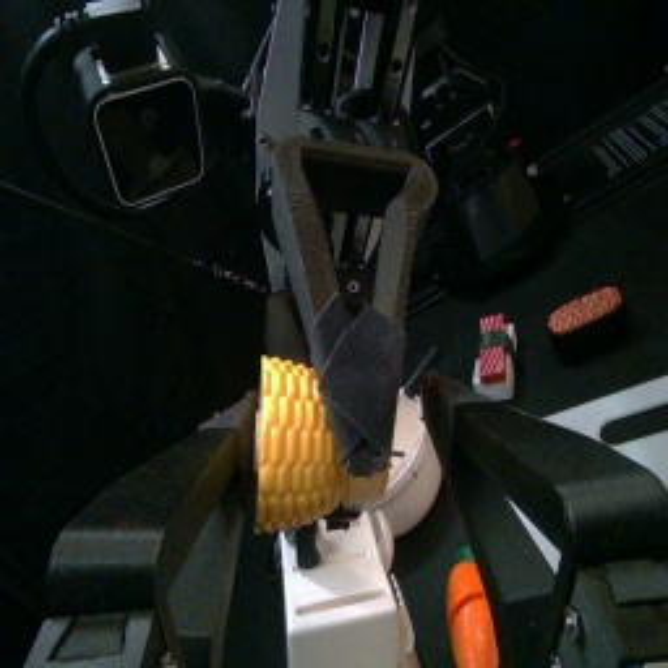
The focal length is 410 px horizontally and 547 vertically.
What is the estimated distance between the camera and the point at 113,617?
69 millimetres

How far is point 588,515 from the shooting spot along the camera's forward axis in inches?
2.83

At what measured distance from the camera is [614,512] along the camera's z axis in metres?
0.072

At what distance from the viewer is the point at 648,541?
7.2 centimetres

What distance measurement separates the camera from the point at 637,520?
72 millimetres

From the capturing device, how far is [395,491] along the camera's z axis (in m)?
0.367

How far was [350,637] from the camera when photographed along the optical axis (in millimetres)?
228

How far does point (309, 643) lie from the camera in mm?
224
